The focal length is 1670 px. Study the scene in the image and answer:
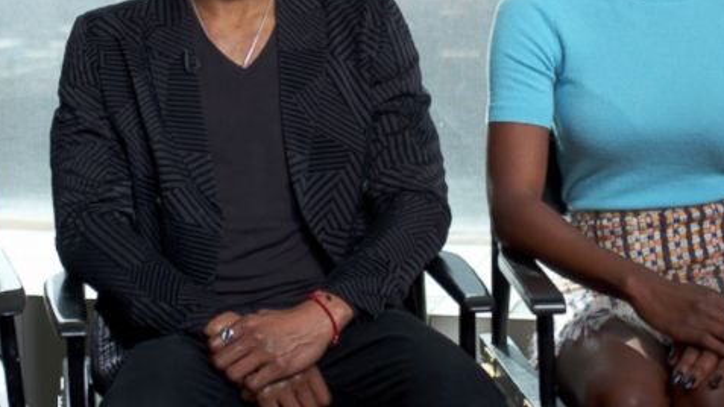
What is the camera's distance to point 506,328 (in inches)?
118

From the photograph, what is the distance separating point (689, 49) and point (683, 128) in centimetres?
13

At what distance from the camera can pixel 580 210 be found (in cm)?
287

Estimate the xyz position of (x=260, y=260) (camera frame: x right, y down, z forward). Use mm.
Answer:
(-169, 95, 2778)

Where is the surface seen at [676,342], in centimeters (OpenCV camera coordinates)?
(48, 21, 259)

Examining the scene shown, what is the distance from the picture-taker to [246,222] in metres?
2.78

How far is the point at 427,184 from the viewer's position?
2831mm

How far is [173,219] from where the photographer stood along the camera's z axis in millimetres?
2750

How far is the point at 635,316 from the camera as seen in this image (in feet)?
8.96

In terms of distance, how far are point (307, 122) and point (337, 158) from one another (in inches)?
3.1

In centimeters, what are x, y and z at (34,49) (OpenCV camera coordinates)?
(-83, -39, 417)

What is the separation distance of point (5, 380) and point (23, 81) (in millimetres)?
1701

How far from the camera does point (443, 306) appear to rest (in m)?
3.47

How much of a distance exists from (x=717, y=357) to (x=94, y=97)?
1.10 meters

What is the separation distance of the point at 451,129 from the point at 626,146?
121cm

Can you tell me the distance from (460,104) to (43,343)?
115 cm

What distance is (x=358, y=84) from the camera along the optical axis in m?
2.84

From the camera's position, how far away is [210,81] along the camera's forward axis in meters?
2.79
